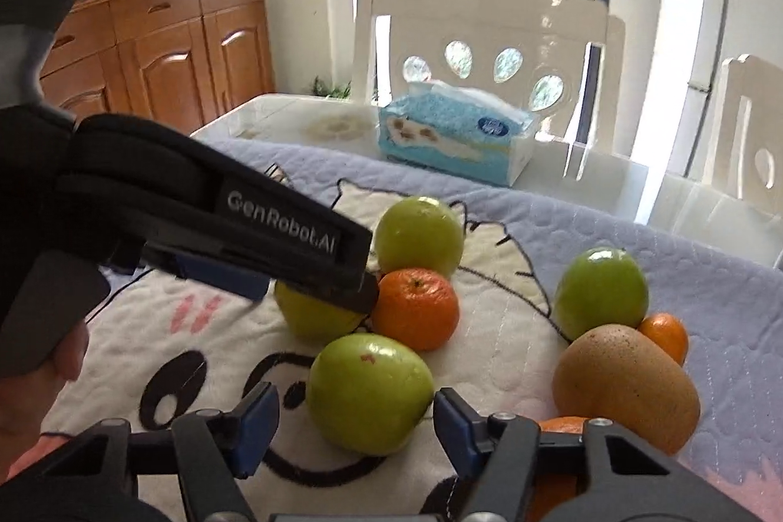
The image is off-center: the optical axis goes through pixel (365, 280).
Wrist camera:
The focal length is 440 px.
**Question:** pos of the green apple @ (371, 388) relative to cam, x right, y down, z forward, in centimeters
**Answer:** (0.5, 3.3, 14.4)

